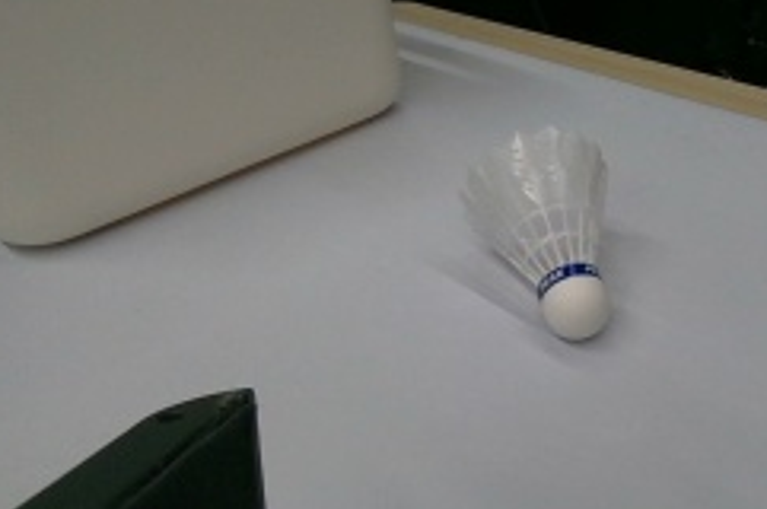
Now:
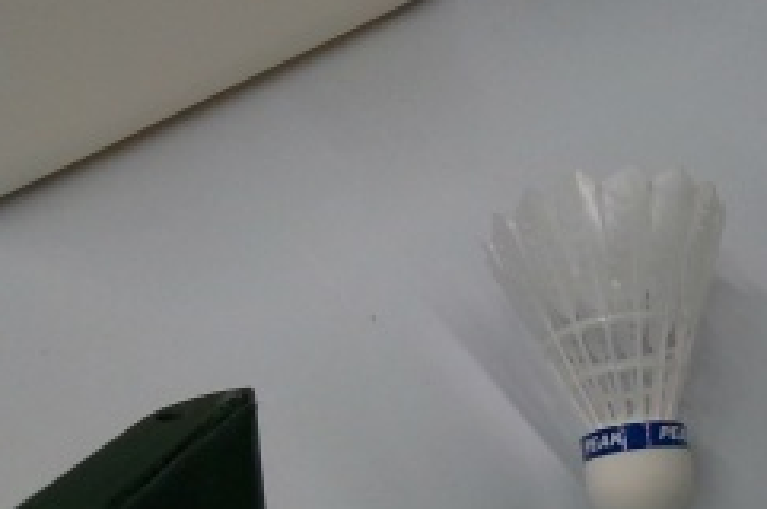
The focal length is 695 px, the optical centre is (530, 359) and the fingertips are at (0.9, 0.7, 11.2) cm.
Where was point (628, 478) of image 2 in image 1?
[565, 298]
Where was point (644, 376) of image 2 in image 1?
[571, 240]
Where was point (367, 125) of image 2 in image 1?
[357, 179]
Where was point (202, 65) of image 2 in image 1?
[240, 142]
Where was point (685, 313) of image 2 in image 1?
[589, 213]
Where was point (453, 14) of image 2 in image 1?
[408, 122]
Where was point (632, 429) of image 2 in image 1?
[566, 267]
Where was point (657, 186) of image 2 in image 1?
[565, 138]
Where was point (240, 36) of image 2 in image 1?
[267, 124]
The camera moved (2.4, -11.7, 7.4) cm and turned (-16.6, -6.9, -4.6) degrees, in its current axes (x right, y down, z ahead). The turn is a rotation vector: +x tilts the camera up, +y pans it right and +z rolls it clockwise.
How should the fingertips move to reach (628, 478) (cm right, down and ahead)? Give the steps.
Match in image 1: (565, 298)
Lens distortion: small
Without the rotation = (565, 298) rotated by (16.6, 6.9, 4.6) degrees = (670, 88)
Disparity in y = 88 − 478 = -390 px
Pixels from centre = 88 − 359 = -271 px
Depth = (focal length × move down − pixels from centre × move ahead) ÷ disparity = (695 × (-11.7) − (-271) × 7.4) ÷ (-390) = (-8131.5 − (-2005.4)) ÷ (-390) = -6126.1 ÷ (-390) = 15.7 cm
Right of the camera = (x − centre x) × depth ÷ focal length = (628 − 530) × 15.7 ÷ 695 = 2.2 cm
Down from the camera = (y − centre y) × depth ÷ focal length = (478 − 359) × 15.7 ÷ 695 = 2.7 cm
From the fingertips = (right, down, depth) − fingertips = (2.2, 2.7, 15.7) − (0.9, 0.7, 11.2) = (1.3, 2.0, 4.5) cm
Between the fingers? no
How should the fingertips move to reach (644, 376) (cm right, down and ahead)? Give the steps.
Match in image 1: (571, 240)
Lens distortion: small
Without the rotation = (571, 240) rotated by (16.6, 6.9, 4.6) degrees = (684, 19)
Disparity in y = 19 − 376 = -357 px
Pixels from centre = 19 − 359 = -340 px
Depth = (focal length × move down − pixels from centre × move ahead) ÷ disparity = (695 × (-11.7) − (-340) × 7.4) ÷ (-357) = (-8131.5 − (-2516)) ÷ (-357) = -5615.5 ÷ (-357) = 15.7 cm
Right of the camera = (x − centre x) × depth ÷ focal length = (644 − 530) × 15.7 ÷ 695 = 2.6 cm
Down from the camera = (y − centre y) × depth ÷ focal length = (376 − 359) × 15.7 ÷ 695 = 0.4 cm
From the fingertips = (right, down, depth) − fingertips = (2.6, 0.4, 15.7) − (0.9, 0.7, 11.2) = (1.7, -0.3, 4.5) cm
Between the fingers? no
